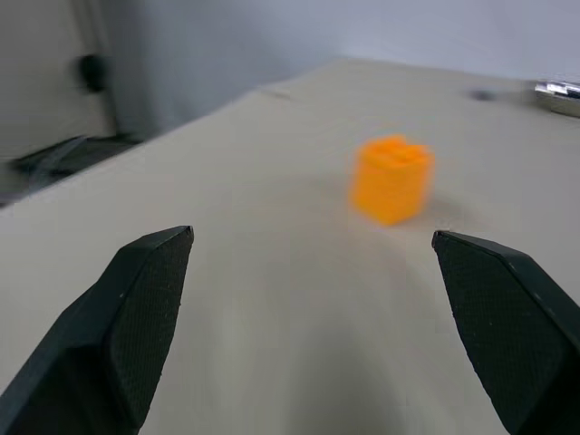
Prompt: The point at x=215, y=386 is how far from the camera, in centimeters?
Response: roughly 11.4 centimeters

Prompt: Relative to the camera, is the point at x=400, y=154 nearer than the point at x=139, y=402? Write 1 for yes and 0 for no.
Response: 0

Prompt: The point at x=424, y=161 is further than the point at x=249, y=383 by how much, in centimeters?
Response: roughly 8.1 centimeters

